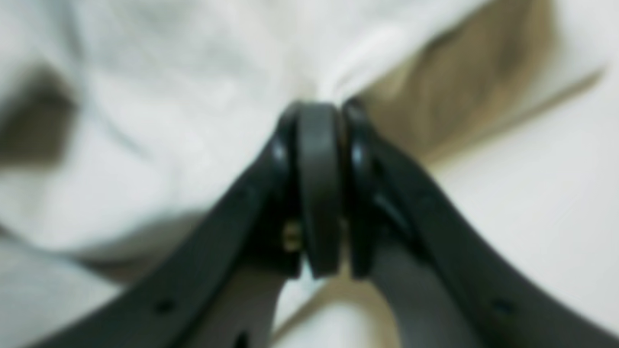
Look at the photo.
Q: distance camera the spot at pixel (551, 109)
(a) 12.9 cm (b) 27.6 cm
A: a
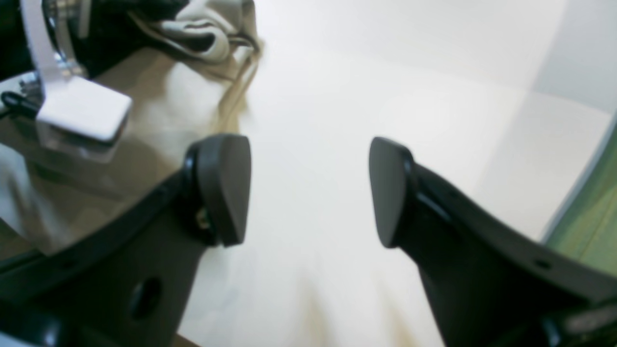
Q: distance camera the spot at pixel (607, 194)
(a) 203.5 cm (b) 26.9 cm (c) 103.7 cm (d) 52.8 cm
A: b
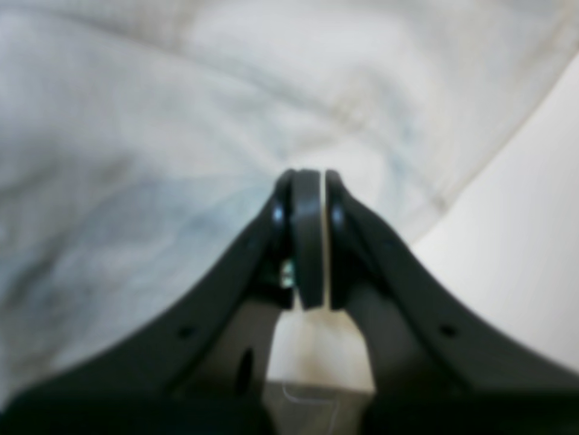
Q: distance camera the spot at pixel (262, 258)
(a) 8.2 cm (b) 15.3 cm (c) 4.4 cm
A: a
